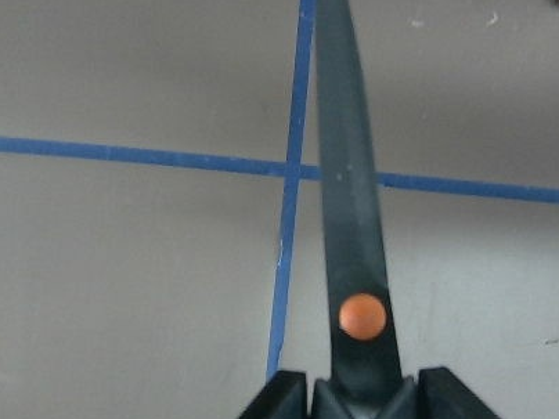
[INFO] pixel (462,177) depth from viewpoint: 0.431 m
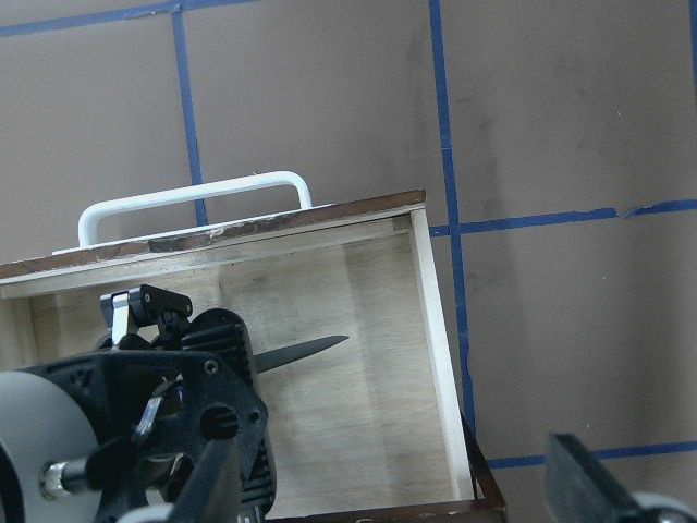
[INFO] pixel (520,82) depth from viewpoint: 0.472 m
